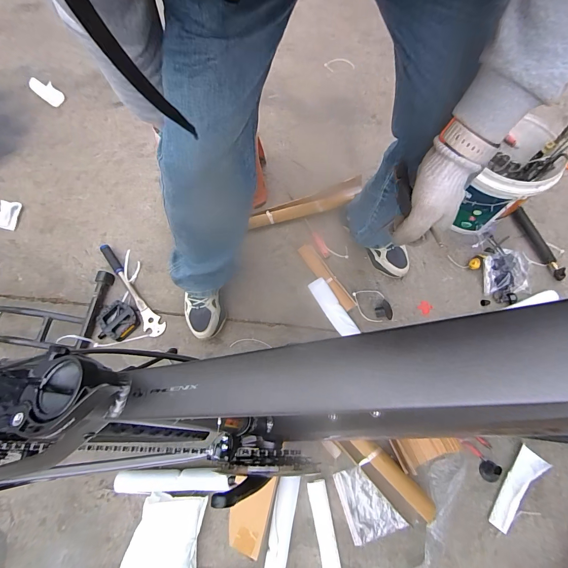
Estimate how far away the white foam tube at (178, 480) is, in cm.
73.2
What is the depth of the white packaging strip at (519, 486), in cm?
73.0
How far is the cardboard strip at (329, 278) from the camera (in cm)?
94.4
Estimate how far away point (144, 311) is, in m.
0.922
